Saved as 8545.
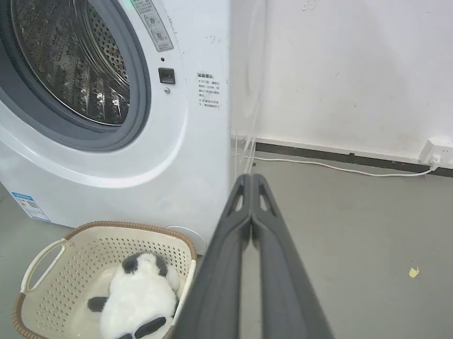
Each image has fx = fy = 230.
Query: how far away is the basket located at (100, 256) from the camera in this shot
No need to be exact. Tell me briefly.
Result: About 591 millimeters.
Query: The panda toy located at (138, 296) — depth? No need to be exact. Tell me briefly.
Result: I'd say 445 millimeters.
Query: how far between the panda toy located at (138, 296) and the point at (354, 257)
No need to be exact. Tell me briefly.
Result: Roughly 555 millimeters in a straight line.
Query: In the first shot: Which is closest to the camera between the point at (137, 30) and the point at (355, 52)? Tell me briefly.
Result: The point at (137, 30) is nearer.
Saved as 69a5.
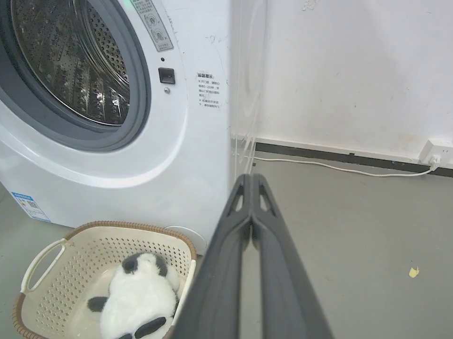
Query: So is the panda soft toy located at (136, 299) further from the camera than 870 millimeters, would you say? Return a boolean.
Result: False
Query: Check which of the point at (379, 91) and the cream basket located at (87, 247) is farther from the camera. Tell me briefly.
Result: The point at (379, 91) sits farther back.
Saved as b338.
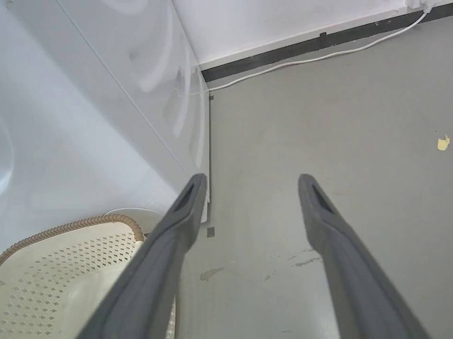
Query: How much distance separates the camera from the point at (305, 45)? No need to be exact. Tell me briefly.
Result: Close to 694 millimeters.
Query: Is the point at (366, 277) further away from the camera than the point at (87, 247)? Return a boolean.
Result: False
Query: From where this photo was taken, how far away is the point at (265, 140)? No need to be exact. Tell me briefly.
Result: About 574 millimeters from the camera.
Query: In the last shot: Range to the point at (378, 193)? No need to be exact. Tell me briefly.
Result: Its depth is about 414 millimeters.
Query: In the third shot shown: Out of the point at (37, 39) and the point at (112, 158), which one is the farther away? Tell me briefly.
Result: It's the point at (112, 158).
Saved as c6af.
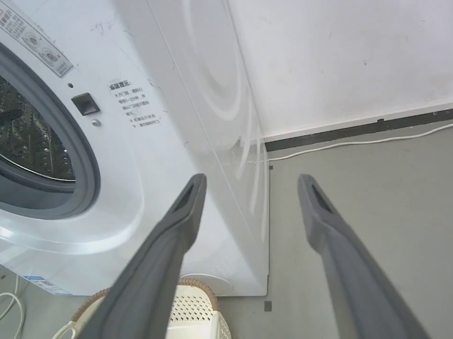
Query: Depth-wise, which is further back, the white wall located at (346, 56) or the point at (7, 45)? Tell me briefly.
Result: The white wall located at (346, 56) is farther.
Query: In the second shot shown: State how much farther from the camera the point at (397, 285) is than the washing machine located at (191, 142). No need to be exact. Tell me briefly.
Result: Looks like 178 millimeters.
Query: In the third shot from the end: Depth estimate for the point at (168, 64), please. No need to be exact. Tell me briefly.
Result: 327 millimeters, roughly.
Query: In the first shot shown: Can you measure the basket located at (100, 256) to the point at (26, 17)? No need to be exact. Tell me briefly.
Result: About 541 millimeters, straight-line.
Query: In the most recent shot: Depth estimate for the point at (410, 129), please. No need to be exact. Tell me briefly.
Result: The camera is 703 millimeters from the point at (410, 129).
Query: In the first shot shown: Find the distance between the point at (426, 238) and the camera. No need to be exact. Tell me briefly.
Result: Roughly 654 millimeters from the viewpoint.
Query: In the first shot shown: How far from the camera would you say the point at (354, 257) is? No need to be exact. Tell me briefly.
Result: It's about 620 millimeters away.
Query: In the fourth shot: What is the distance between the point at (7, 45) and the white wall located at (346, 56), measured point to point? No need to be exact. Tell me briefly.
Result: Roughly 715 millimeters in a straight line.
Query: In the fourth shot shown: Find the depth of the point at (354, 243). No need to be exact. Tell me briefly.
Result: I'd say 70 millimeters.
